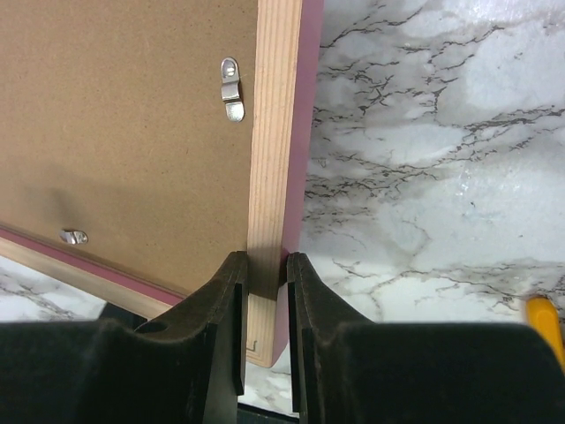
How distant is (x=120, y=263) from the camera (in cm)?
19.3

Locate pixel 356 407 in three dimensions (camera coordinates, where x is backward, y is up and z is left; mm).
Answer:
(-33, -18, -7)

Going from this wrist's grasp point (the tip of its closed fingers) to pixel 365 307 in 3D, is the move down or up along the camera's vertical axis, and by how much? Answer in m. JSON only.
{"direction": "down", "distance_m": 0.054}

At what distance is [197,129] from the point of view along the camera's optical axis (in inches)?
5.92

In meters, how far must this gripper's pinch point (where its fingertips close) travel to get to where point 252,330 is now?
0.033

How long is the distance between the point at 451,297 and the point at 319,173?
0.431 ft

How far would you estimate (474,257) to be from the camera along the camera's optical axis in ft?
0.758

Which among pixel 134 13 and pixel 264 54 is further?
pixel 134 13

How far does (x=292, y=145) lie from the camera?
0.396ft

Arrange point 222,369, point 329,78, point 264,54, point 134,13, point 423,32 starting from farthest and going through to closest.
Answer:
1. point 329,78
2. point 423,32
3. point 134,13
4. point 264,54
5. point 222,369

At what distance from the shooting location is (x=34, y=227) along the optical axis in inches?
8.66

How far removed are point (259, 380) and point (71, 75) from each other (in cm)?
30.5

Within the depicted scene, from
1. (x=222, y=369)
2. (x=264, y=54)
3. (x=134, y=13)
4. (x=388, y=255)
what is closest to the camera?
(x=222, y=369)

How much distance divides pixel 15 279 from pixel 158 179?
33.9 centimetres

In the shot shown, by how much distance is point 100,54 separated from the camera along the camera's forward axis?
6.42 inches

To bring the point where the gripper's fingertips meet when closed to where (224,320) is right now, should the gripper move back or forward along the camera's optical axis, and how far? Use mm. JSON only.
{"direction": "back", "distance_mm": 71}

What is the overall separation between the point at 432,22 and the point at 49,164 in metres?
0.226

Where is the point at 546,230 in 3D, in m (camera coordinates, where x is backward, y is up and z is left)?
(-0.211, -0.011, -0.161)

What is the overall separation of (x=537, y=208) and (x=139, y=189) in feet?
0.747

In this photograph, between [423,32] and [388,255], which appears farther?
[388,255]

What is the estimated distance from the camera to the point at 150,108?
0.516 ft

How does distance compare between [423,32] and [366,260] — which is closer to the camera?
[423,32]

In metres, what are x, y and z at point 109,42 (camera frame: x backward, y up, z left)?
(-0.159, 0.079, 0.082)

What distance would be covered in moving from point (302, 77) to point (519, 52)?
0.448 ft

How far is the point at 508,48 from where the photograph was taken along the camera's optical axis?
0.583 ft

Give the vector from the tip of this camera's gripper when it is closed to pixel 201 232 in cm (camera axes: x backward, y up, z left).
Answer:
(-1.4, 1.1, 3.3)

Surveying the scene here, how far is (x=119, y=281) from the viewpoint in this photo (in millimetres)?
187
